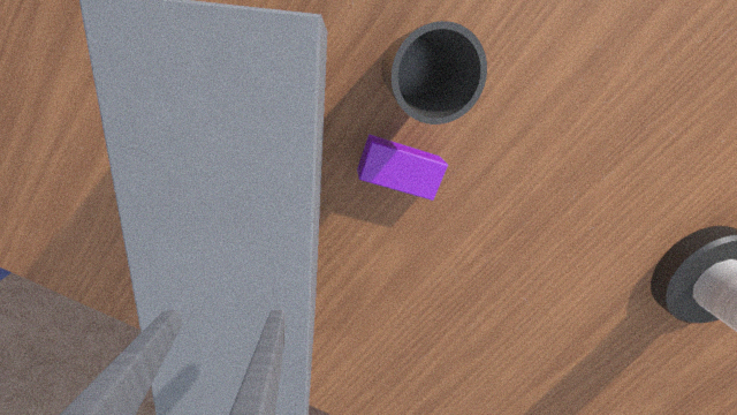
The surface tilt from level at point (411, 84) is 0°.
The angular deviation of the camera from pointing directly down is 24°.
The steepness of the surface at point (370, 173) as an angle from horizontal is 1°.
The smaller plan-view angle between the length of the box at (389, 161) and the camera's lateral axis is 18°.
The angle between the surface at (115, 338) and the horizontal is 90°.
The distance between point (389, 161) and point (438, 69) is 3 inches.
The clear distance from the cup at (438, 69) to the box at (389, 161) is 1 inch.
